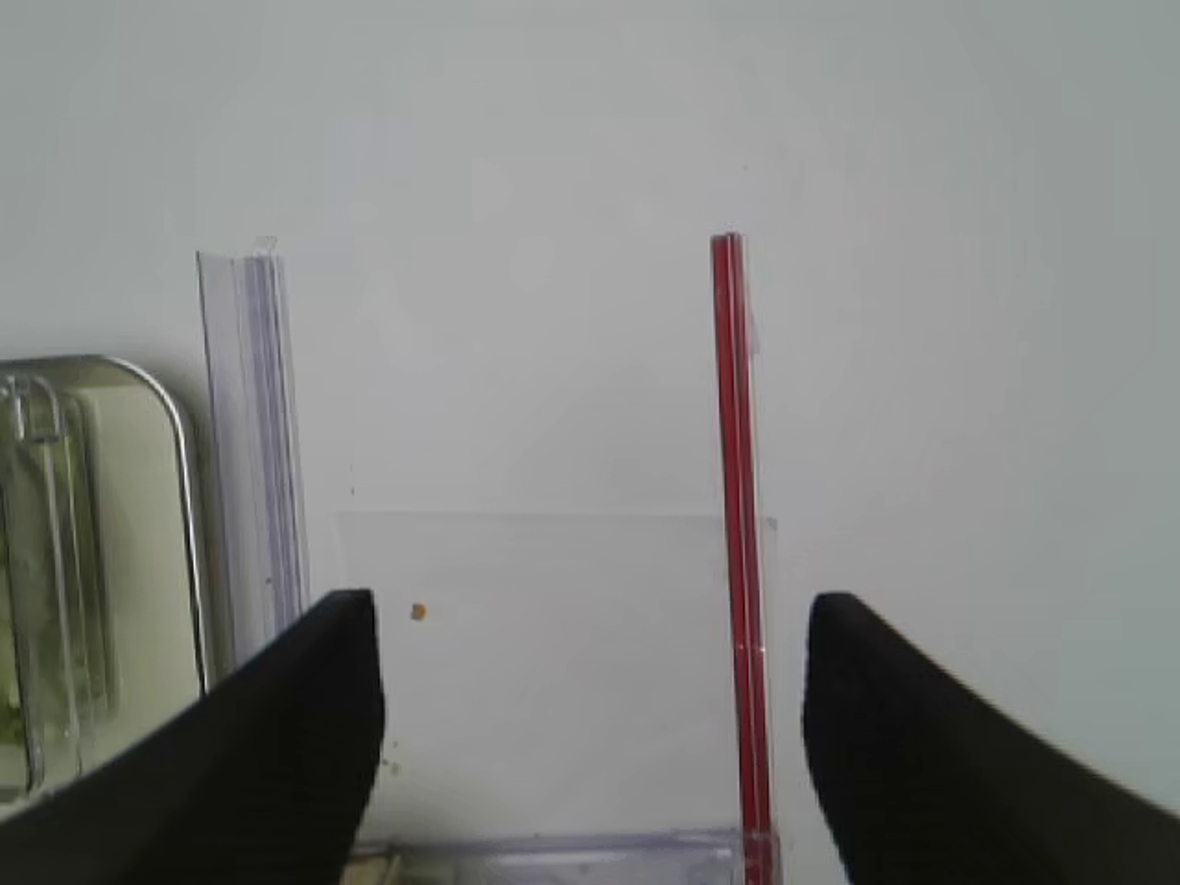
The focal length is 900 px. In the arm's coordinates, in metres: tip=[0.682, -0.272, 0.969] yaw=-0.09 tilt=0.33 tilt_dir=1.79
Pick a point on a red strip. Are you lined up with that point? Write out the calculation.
Red strip: pixel (727, 247)
Where the gripper would land: (646, 468)
Gap right in the picture ≈ 0.027 m
Gap up in the picture ≈ 0.078 m
Picture right, in the arm's axes = (cos(yaw), sin(yaw)) = (cos(-0.09), sin(-0.09)) = (0.996, -0.090)
Picture up, in the arm's axes = (-sin(yaw), cos(yaw)) = (0.090, 0.996)
Move = gap right × picture right + gap up × picture up = 0.027 × (0.996, -0.090) + 0.078 × (0.090, 0.996) = (0.034, 0.075) m
New position = tip + move = (0.682, -0.272) + (0.034, 0.075) = (0.716, -0.197) m
Length of the move = √(0.034² + 0.075²) = 0.082 m
Lined up (within 0.02 m)? 0.082 ≥ 0.02, so no
